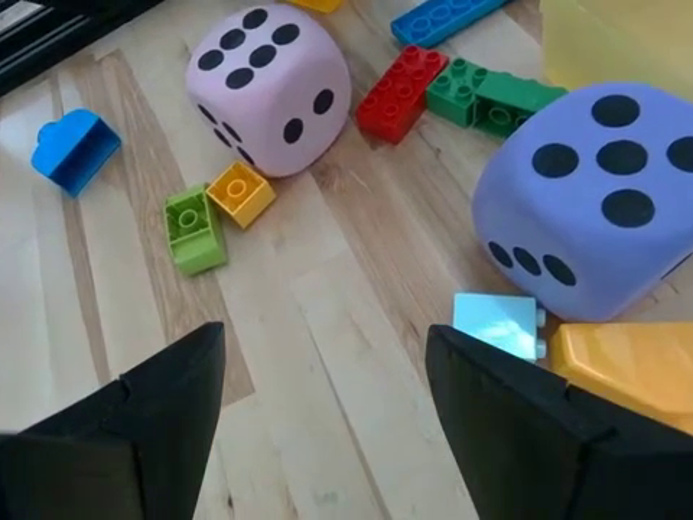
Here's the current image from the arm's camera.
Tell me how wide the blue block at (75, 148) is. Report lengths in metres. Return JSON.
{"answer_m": 0.06}
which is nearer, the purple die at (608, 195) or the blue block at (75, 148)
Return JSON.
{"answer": "purple die"}
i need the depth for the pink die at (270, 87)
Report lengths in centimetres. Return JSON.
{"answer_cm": 26}
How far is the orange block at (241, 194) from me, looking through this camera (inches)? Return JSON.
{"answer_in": 12}
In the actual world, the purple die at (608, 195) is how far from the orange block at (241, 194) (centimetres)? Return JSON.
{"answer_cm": 20}
